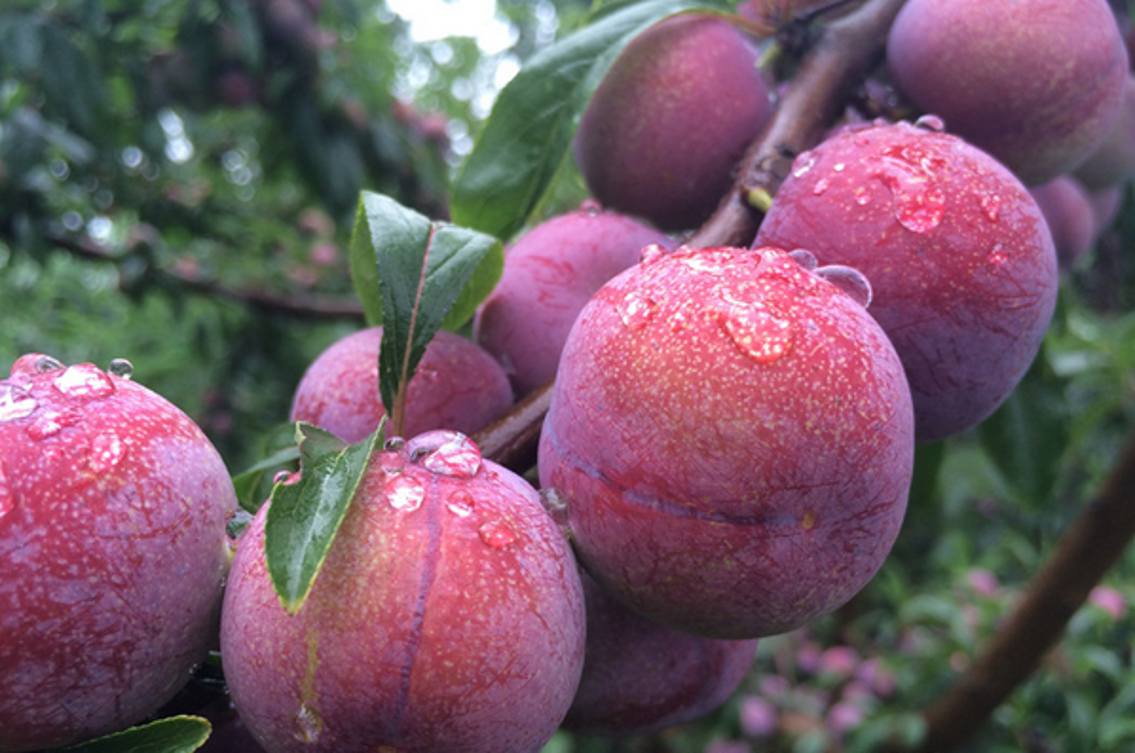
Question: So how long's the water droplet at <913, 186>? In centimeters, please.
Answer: Around 1.5 cm, longest side.

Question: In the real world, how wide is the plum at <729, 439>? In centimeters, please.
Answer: Maybe 5.2 cm.

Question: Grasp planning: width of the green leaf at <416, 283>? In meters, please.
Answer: I'd estimate 0.022 m.

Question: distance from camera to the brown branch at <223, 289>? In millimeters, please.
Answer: It's 575 mm away.

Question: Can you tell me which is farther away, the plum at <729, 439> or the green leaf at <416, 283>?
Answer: The farther one is the green leaf.

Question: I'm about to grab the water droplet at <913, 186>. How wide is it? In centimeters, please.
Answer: 0.9 cm wide.

